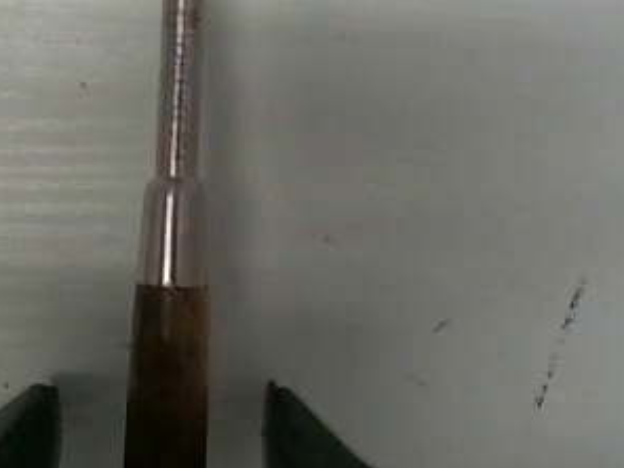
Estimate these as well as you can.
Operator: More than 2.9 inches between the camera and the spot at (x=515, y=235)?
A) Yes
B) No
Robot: A)
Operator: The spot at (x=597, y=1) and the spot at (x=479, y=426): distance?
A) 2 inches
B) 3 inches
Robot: B)
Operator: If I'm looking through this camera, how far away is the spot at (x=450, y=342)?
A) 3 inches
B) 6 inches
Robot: B)
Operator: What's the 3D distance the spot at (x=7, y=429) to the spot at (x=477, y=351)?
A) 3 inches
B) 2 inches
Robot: A)
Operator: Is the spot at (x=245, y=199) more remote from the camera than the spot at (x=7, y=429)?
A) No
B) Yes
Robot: B)
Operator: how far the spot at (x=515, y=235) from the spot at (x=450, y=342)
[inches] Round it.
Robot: 1 inch
